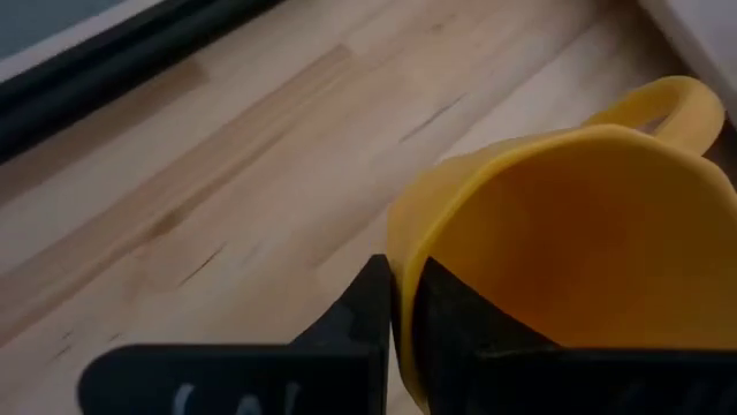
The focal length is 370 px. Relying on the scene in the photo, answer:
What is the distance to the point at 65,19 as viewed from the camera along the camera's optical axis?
17.5 centimetres

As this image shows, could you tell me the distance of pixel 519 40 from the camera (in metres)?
0.261

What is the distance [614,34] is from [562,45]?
2.13 inches

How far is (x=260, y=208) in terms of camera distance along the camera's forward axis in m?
0.199

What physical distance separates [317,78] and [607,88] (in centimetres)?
21.9

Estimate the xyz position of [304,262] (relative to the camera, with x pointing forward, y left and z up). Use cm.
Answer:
(20.2, 3.6, -2.8)

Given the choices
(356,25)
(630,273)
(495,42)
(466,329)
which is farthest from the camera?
(495,42)

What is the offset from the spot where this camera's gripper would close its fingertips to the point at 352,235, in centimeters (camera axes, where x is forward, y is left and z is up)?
(10.1, 2.0, 0.5)

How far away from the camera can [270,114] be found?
0.206 metres

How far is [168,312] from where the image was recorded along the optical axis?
181 millimetres

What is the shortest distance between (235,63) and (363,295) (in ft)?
0.577

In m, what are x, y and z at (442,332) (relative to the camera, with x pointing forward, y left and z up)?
(0.072, -0.014, -0.024)

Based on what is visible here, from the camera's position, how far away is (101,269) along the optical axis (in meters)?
0.175

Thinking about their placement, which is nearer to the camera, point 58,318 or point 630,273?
point 630,273

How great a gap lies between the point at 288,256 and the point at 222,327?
4.8 cm

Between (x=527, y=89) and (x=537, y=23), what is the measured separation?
0.053 m

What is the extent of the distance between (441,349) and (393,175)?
156mm

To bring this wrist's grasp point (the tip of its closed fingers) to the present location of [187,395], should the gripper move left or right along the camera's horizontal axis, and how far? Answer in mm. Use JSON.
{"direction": "left", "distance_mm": 27}

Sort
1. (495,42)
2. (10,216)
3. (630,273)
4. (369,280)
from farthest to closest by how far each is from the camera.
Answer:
(495,42)
(10,216)
(630,273)
(369,280)

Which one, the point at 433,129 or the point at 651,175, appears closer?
the point at 651,175

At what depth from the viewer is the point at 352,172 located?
215mm

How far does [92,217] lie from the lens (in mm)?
176

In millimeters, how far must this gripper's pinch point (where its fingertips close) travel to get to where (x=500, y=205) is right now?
44

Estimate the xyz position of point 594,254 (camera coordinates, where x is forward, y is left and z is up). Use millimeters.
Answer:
(120, -72, -14)

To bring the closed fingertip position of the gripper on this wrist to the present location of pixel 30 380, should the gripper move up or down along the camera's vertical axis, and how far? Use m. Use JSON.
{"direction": "down", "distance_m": 0.056}

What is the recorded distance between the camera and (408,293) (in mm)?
83

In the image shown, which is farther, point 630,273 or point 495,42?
point 495,42
